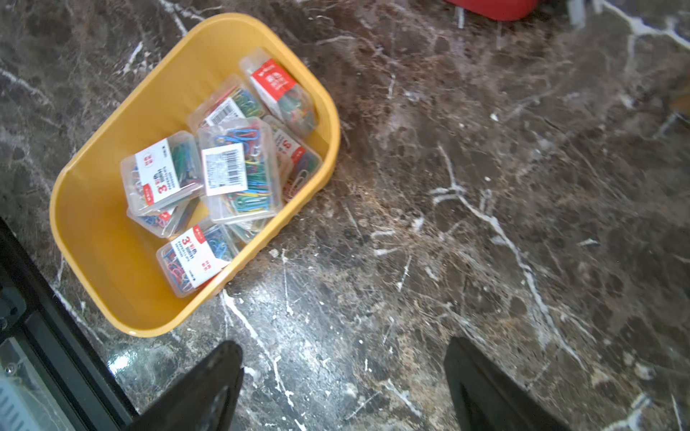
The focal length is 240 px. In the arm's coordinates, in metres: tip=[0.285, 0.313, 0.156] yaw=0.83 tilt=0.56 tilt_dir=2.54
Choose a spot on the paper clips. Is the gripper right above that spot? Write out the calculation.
Paper clips: at (239, 168)
Where the gripper would land: (358, 283)
Gap right in the image ≈ -0.083 m
Gap up in the image ≈ 0.089 m
Image right, in the arm's axes = (cos(yaw), sin(yaw)) = (cos(0.83), sin(0.83)) = (0.675, 0.738)
Image up, in the arm's axes = (-sin(yaw), cos(yaw)) = (-0.738, 0.675)
Move = gap right × image right + gap up × image up = -0.083 × (0.675, 0.738) + 0.089 × (-0.738, 0.675) = (-0.122, -0.001) m
Goal = tip + move = (0.285, 0.313) + (-0.122, -0.001) = (0.163, 0.312) m
Length of the move = √((-0.122)² + (-0.001)²) = 0.122 m
Lined up (within 0.02 m)? 0.122 ≥ 0.02, so no
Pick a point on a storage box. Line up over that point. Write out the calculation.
Storage box: at (97, 242)
Where the gripper would land: (358, 283)
Gap right in the image ≈ -0.235 m
Gap up in the image ≈ 0.037 m
Image right, in the arm's axes = (cos(yaw), sin(yaw)) = (cos(0.83), sin(0.83)) = (0.675, 0.738)
Image up, in the arm's axes = (-sin(yaw), cos(yaw)) = (-0.738, 0.675)
Move = gap right × image right + gap up × image up = -0.235 × (0.675, 0.738) + 0.037 × (-0.738, 0.675) = (-0.186, -0.148) m
Goal = tip + move = (0.285, 0.313) + (-0.186, -0.148) = (0.099, 0.165) m
Length of the move = √((-0.186)² + (-0.148)²) = 0.238 m
Lined up before moving (within 0.02 m)? 0.238 ≥ 0.02, so no
